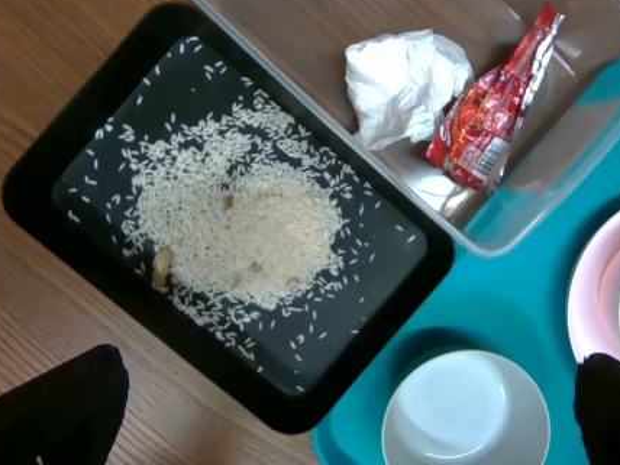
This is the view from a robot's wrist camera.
the red wrapper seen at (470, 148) left or right of hand - Right.
gripper move toward the black tray seen at (288, 393) - Left by 2.0 inches, then down by 8.7 inches, then forward by 7.6 inches.
lateral gap from the fingertips to the white tissue - Right by 1.4 inches.
